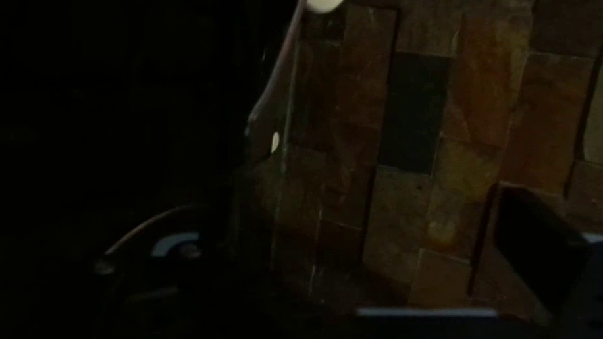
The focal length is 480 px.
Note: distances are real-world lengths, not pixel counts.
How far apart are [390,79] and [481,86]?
0.070m

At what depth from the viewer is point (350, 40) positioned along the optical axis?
414 mm

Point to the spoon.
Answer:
(295, 20)

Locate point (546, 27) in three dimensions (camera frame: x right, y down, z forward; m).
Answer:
(0.174, -0.102, 0.351)

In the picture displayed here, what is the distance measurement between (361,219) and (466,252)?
9.1cm

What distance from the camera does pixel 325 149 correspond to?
0.444 m

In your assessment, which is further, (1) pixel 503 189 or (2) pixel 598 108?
(1) pixel 503 189

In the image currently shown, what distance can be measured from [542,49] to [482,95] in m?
0.051

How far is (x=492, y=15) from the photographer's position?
0.364 metres

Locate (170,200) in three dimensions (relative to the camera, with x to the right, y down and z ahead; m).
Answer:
(-0.089, 0.021, 0.323)

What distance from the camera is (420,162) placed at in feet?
1.336

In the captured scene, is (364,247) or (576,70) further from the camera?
(364,247)

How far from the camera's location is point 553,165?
1.201 feet

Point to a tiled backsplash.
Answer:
(409,111)

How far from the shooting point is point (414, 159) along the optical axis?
1.342 feet

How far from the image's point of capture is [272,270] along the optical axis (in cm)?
49.8

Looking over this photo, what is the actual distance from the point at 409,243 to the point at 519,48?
17.9 centimetres

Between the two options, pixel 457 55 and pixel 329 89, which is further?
pixel 329 89

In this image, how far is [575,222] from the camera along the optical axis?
36.7cm
